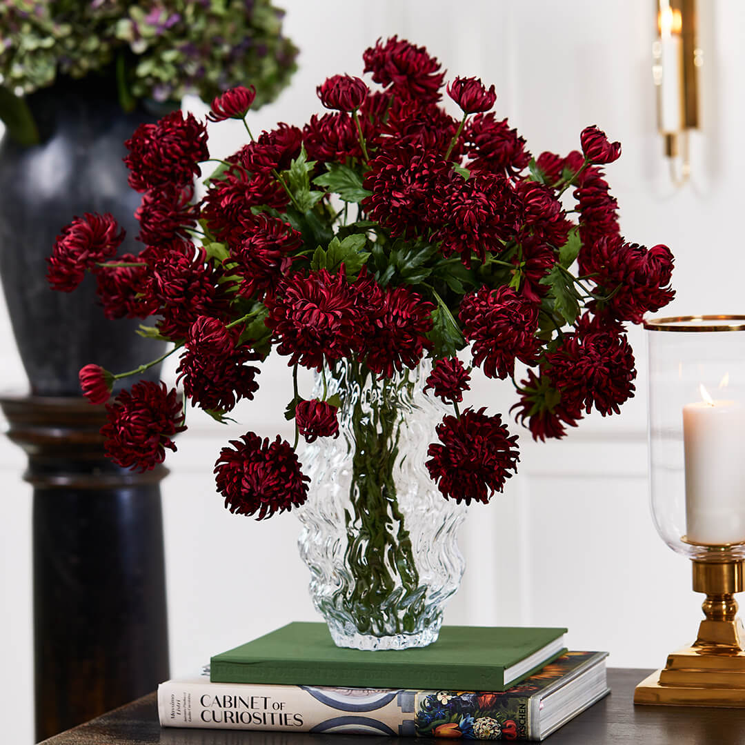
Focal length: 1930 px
Measured from the camera, the green hardcover book at x=392, y=667 is 2.0 meters away.
The camera sees the clear glass vase at x=379, y=514 at a depth of 2.1 meters.
From the viewpoint of this photo, the stack of book at x=392, y=686 is 2.0 meters away.
The estimated depth of the red chrysanthemum bouquet from the camera is 2.0 meters.
